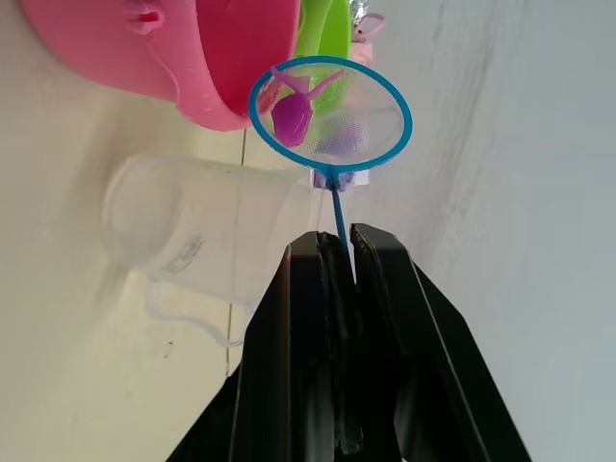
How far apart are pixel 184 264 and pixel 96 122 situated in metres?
0.087

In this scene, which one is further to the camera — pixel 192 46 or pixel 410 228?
pixel 410 228

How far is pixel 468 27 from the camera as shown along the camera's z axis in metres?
0.587

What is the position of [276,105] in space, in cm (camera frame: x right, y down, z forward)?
(-1.4, -5.4, 16.5)

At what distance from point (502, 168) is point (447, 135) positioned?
0.108 m

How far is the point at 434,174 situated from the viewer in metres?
0.637

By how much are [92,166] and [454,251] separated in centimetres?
59.1

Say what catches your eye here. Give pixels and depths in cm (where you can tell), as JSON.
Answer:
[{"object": "clear cup", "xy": [192, 227]}, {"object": "pink fish", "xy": [292, 111], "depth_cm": 16.6}]

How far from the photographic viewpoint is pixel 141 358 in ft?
0.887

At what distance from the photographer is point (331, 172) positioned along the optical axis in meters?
0.158

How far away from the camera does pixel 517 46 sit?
59.7 centimetres

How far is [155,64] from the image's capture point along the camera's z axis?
133 mm

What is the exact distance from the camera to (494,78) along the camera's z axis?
60.5 cm

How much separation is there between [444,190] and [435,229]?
0.228ft

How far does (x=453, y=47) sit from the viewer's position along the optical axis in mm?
592

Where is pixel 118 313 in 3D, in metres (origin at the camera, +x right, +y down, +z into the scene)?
(-0.122, 0.055, 0.242)

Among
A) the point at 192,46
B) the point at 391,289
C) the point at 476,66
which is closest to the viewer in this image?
the point at 391,289

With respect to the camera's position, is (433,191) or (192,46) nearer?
(192,46)
